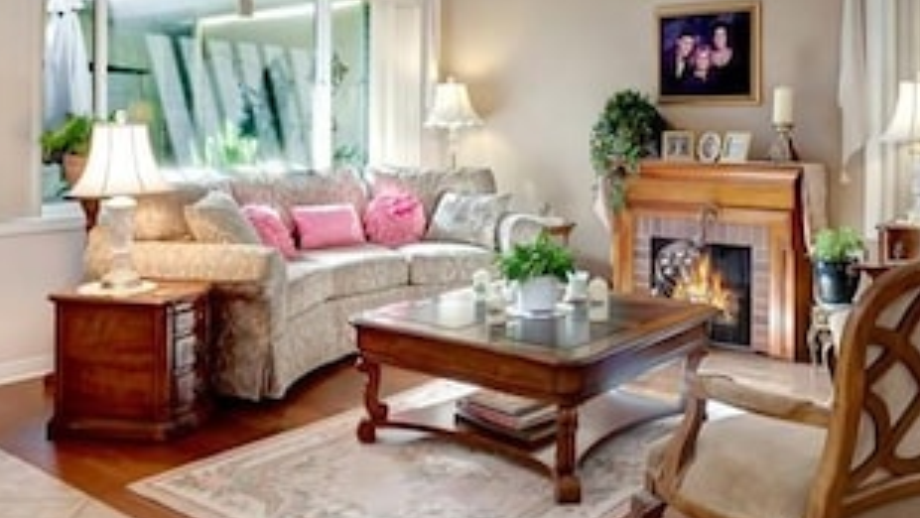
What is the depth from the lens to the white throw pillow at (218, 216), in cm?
427.3
